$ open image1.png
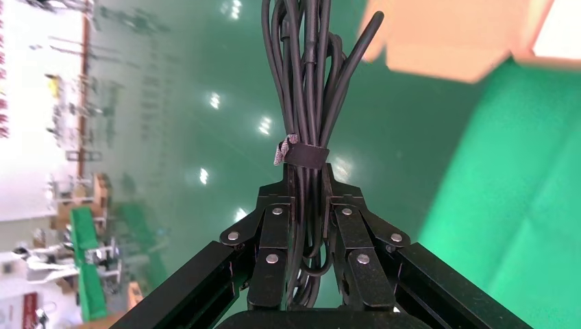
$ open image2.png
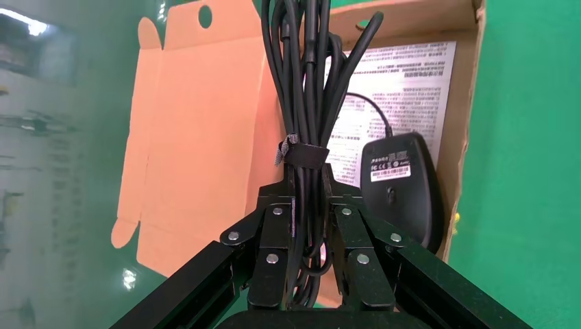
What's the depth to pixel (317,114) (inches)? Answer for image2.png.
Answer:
5.6 inches
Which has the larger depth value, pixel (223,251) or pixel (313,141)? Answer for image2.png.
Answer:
pixel (313,141)
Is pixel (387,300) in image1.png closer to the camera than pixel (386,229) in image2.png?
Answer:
yes
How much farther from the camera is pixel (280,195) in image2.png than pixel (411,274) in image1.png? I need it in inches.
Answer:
1.5 inches
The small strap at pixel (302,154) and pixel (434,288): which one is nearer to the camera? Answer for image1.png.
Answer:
pixel (434,288)
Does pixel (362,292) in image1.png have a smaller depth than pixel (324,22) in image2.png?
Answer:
yes
